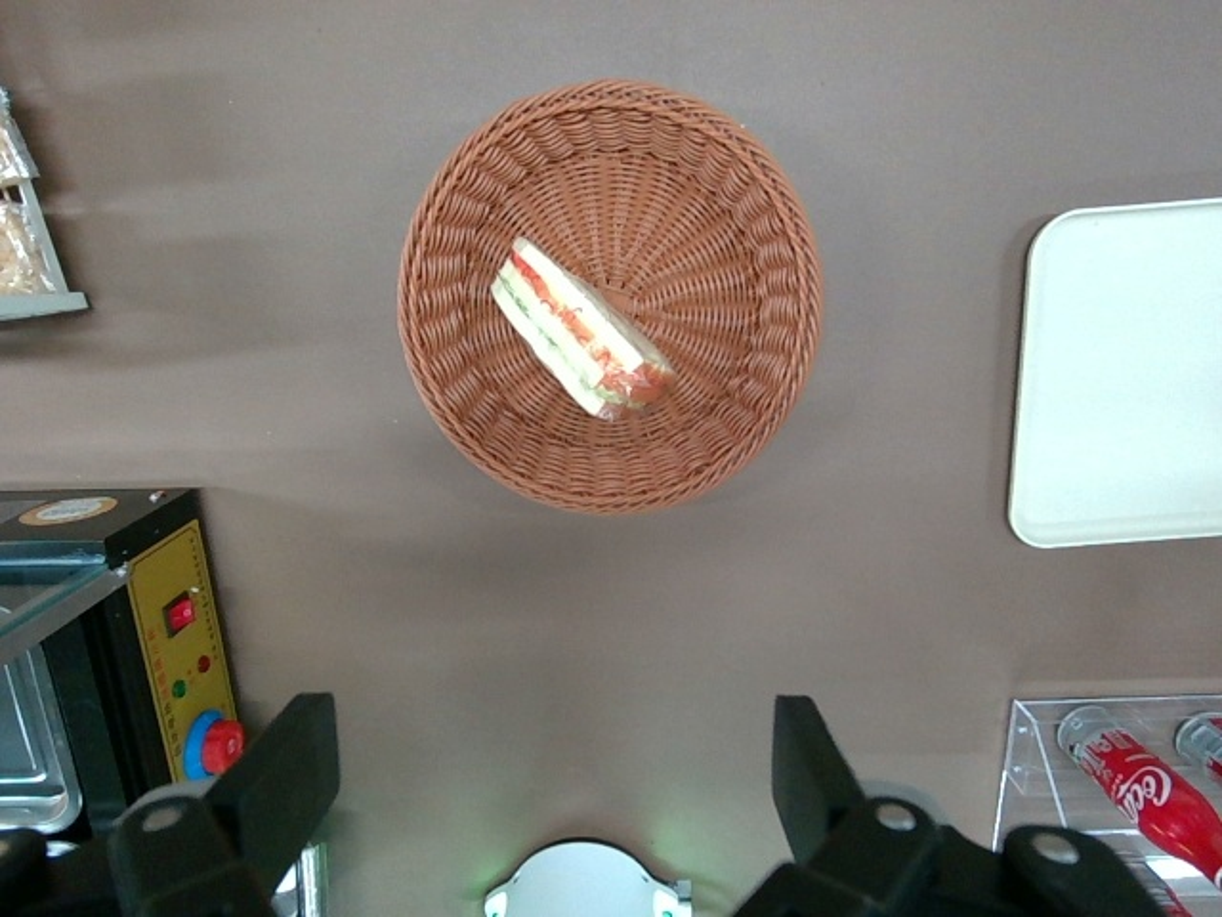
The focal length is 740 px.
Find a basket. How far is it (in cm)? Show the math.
Position in the image: (634, 182)
Edges: (610, 81), (610, 512)
Size in pixels = 512 - 81 = 431 px
Real size ≈ 29.1 cm
Depth = focal length · real size / size in pixels = 740 · 29.1 / 431 = 50.0 cm
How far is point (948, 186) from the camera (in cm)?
53.7
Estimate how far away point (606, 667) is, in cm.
65.3
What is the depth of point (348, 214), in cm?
54.7
